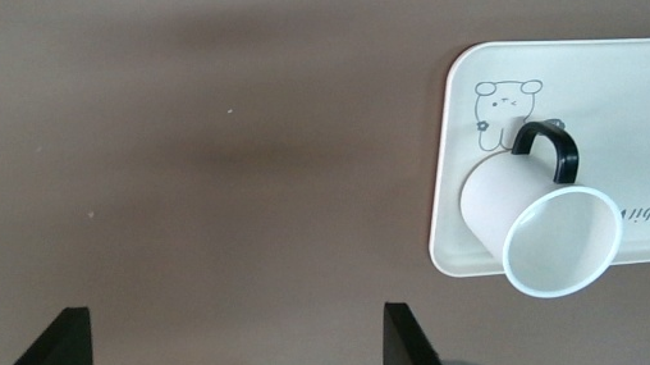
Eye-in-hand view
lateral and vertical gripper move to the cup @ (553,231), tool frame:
right by 10.0 inches / down by 1.9 inches
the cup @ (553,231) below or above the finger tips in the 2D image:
above
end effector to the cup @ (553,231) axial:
10.2 inches
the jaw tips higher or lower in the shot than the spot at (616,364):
higher
